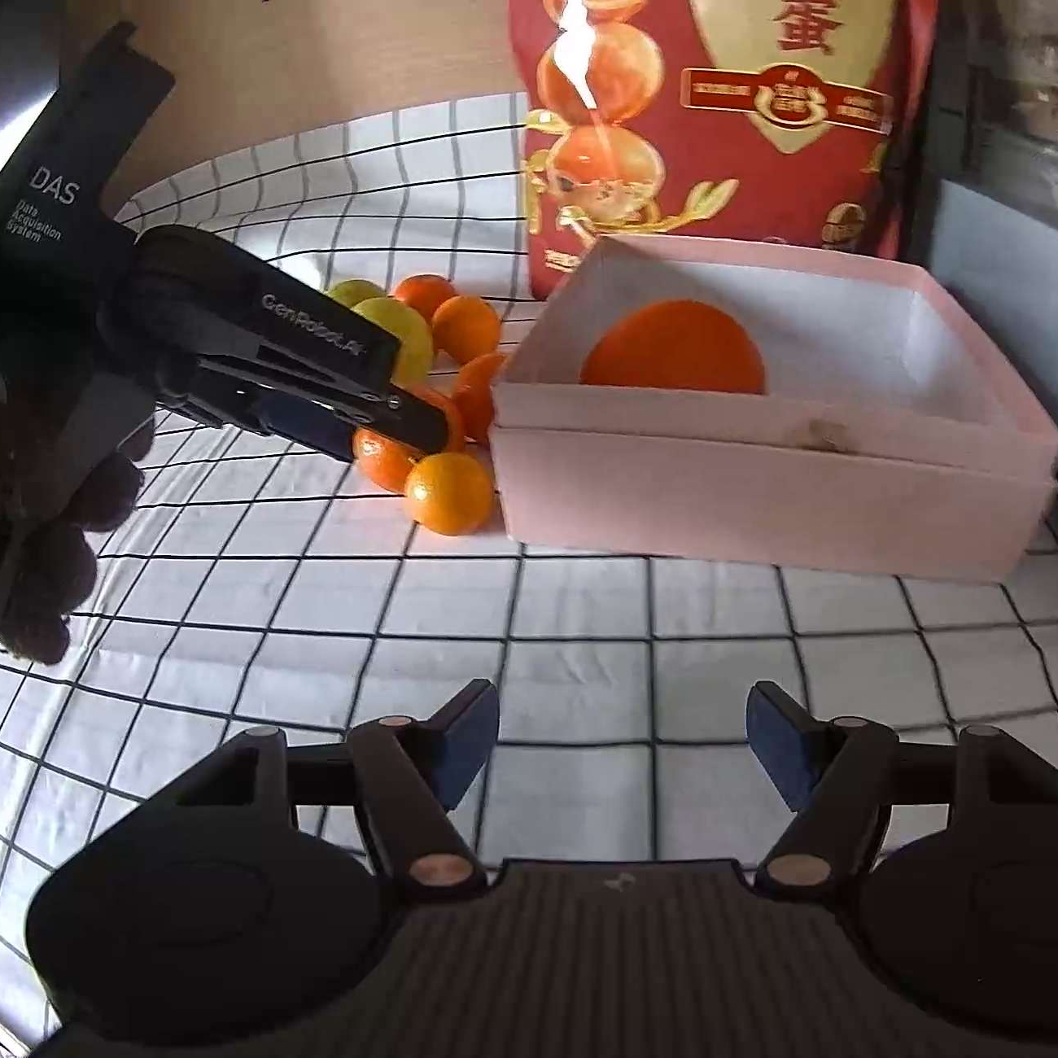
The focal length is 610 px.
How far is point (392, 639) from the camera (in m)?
0.199
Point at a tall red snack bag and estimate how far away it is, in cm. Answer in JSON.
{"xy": [733, 119], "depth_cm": 27.9}
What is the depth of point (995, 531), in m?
0.189
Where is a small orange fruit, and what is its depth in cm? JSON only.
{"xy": [448, 490], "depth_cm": 22.0}
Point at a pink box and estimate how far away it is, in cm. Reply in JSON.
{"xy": [896, 446], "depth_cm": 17.9}
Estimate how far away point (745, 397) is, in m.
0.181
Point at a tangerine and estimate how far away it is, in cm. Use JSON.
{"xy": [665, 343], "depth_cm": 21.8}
